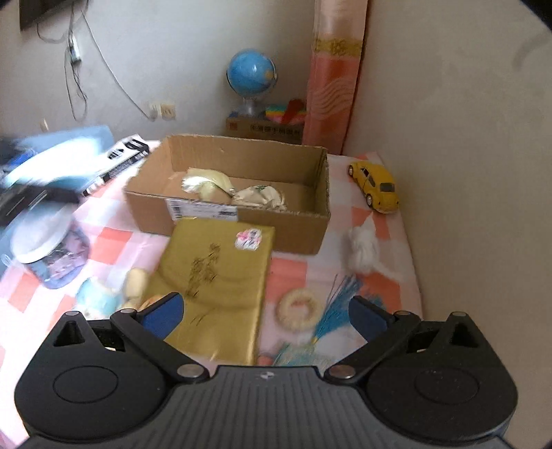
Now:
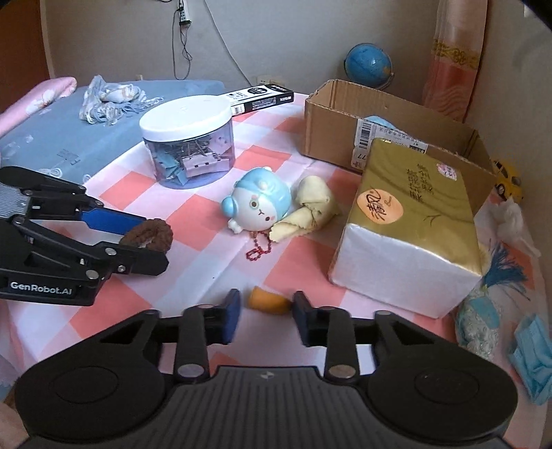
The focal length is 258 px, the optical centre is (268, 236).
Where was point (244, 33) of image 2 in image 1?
[130, 62]
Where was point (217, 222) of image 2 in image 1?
hidden
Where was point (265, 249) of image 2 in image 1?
hidden
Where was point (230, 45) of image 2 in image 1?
[119, 76]
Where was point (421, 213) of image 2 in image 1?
[190, 315]
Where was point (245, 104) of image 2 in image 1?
[102, 176]
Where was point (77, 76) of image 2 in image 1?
out of view
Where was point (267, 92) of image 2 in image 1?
[124, 153]
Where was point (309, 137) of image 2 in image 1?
[138, 218]
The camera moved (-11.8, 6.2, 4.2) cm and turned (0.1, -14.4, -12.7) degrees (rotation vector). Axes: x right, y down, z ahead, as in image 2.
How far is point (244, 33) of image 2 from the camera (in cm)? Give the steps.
In image 1: (130, 62)
Lens distortion: too large to triangulate
Depth ≈ 105.4 cm
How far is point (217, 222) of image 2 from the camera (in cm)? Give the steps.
In image 1: hidden, so can't triangulate
Depth ≈ 21.9 cm
